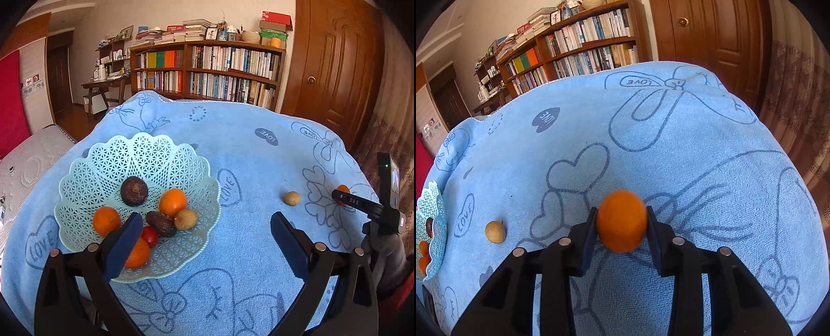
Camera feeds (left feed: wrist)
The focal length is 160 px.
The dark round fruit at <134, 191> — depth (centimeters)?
19.6 cm
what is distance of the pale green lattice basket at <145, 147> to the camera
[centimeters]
24.9 cm
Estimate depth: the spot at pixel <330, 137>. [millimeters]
446 mm
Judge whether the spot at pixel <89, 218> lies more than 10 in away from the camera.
Nope
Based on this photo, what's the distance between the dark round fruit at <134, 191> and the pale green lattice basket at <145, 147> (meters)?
0.084 m
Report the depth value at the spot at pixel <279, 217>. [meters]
0.097 m
